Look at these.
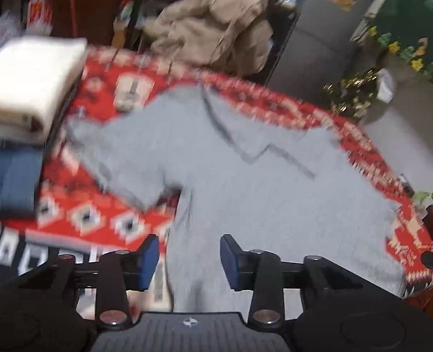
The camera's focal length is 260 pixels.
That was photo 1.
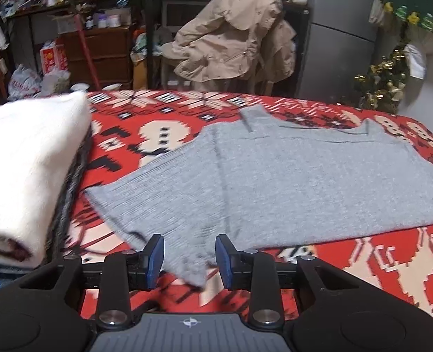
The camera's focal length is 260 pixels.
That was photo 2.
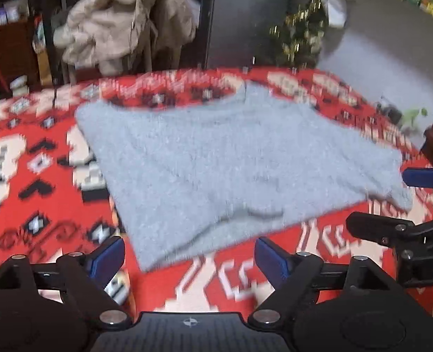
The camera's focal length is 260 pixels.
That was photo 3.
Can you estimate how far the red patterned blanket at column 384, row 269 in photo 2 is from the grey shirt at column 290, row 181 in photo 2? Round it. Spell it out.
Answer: fifteen centimetres
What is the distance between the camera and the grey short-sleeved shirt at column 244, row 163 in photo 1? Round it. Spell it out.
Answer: thirty-eight centimetres
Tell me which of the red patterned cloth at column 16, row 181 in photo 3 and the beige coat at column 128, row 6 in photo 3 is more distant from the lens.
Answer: the beige coat
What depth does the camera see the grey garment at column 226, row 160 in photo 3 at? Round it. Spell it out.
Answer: twenty-eight centimetres
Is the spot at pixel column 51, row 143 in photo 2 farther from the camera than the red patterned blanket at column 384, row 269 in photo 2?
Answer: no
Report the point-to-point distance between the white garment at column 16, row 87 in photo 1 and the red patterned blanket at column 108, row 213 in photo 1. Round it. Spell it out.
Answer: eighteen centimetres
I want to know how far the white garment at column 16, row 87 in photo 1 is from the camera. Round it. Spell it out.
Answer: twenty-one centimetres
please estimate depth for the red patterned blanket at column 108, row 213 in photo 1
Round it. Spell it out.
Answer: twenty-four centimetres
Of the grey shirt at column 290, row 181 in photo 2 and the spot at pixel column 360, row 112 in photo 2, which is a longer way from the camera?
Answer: the spot at pixel column 360, row 112 in photo 2
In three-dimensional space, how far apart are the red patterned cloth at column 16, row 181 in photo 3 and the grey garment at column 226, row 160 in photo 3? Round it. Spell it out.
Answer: twenty-four centimetres
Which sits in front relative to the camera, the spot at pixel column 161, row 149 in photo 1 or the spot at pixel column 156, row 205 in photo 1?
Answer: the spot at pixel column 156, row 205 in photo 1
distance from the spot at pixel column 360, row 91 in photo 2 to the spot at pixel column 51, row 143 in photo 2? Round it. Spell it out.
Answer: one hundred seventy-four centimetres
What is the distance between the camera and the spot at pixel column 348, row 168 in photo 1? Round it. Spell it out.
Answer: fifty centimetres
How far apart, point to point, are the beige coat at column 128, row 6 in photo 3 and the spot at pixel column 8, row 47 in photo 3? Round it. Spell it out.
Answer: one hundred two centimetres
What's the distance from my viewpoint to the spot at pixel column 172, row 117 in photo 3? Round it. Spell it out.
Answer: thirty-one centimetres
